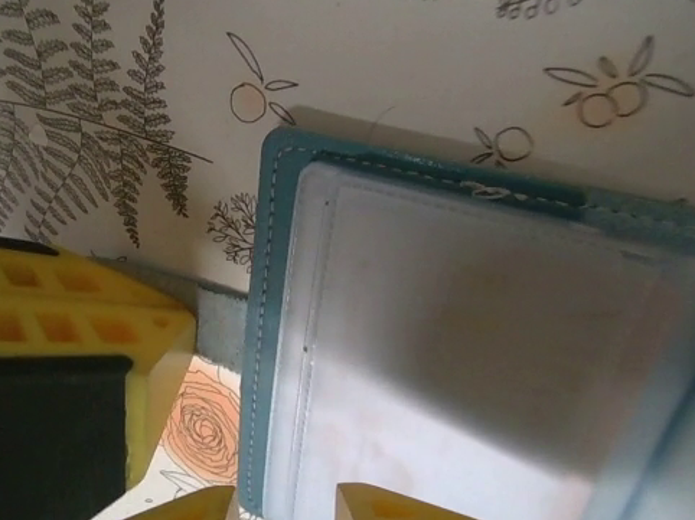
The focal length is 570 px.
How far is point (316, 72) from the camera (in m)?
0.10
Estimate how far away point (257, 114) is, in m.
0.12
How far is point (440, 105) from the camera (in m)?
0.10
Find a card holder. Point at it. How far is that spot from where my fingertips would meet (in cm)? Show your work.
Where the fingertips would meet: at (288, 509), depth ≈ 9.3 cm
Card holder: at (476, 342), depth ≈ 10.0 cm
Forward = object depth - fingertip depth = 10.0 - 9.3 = 0.7 cm
Right of the fingertips ≈ 3.4 cm
Down from the fingertips ≈ -2.7 cm
Distance = √(forward² + right² + down²) = √(0.7² + 3.4² + (-2.7)²) = 4.4 cm
